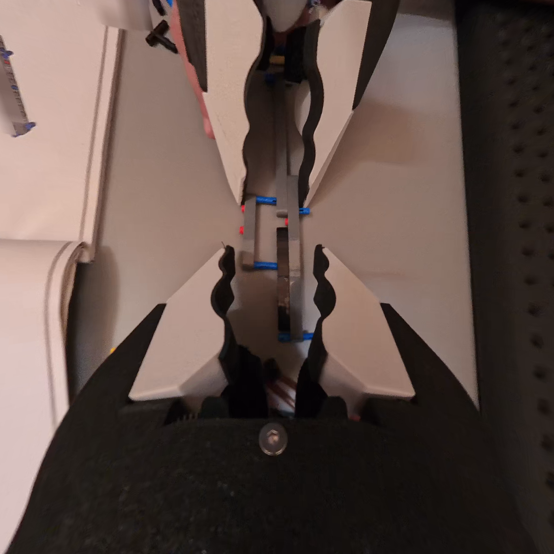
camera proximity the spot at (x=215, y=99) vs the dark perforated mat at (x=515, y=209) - The spot at (x=215, y=99).
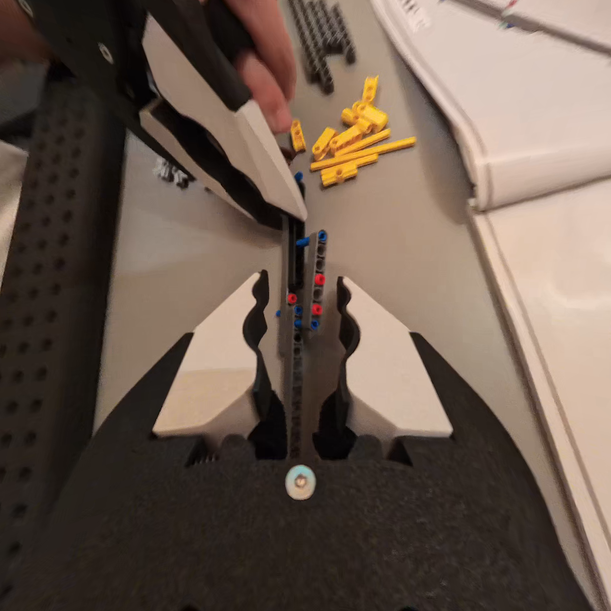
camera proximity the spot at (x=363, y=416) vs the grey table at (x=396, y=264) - The spot at (x=363, y=416).
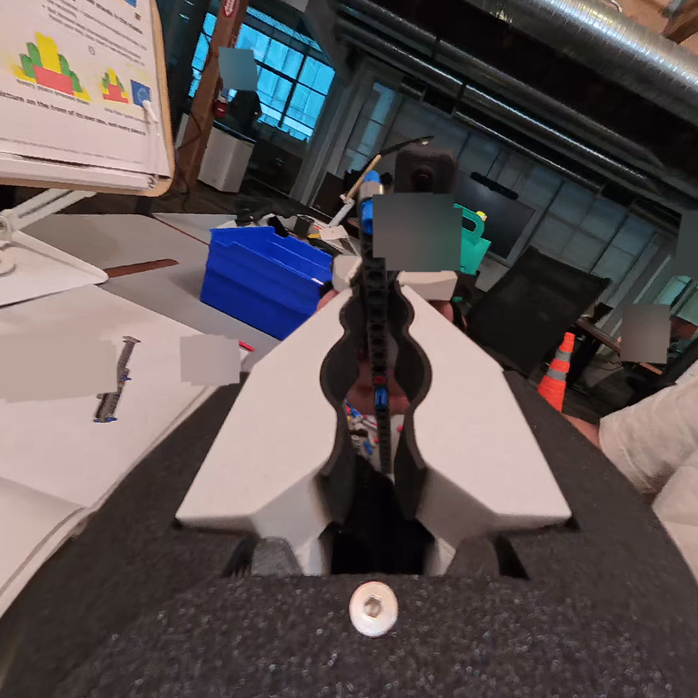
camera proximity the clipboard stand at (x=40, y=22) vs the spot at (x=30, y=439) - The spot at (x=30, y=439).
